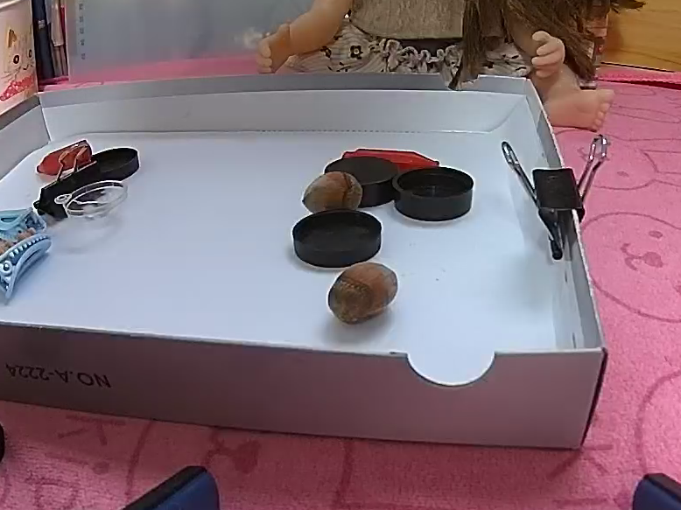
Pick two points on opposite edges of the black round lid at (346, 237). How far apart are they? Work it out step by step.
True size ≈ 3.3 cm
Opposite edges: (294, 241), (381, 235)
Size in the image = √((381 − 294)² + (241 − 235)²) = 87 px
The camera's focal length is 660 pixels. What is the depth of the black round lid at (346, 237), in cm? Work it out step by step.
Depth = focal length × true size / size in the image = 660 × 3.3 / 87 = 25.0 cm
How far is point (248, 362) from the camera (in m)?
0.158
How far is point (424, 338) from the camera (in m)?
0.207
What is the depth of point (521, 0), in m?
0.344
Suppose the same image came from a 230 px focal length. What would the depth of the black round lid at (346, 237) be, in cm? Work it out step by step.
Depth = focal length × true size / size in the image = 230 × 3.3 / 87 = 8.7 cm
